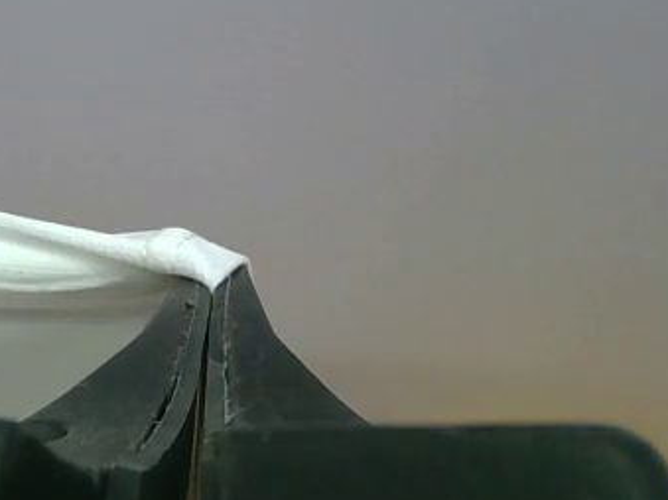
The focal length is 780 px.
larger camera distance the spot at pixel x=172, y=215 or the spot at pixel x=134, y=101 ... the spot at pixel x=172, y=215
shallower of the spot at pixel x=605, y=343 and the spot at pixel x=263, y=189 ... the spot at pixel x=263, y=189
the spot at pixel x=442, y=266 depth estimate ... 42.2 cm
range the spot at pixel x=134, y=101 to the spot at pixel x=442, y=266 ... 18.2 cm
the spot at pixel x=448, y=63 observed depth ... 32.9 cm
Euclidean distance the spot at pixel x=448, y=63 to the spot at pixel x=576, y=310 ... 17.8 cm
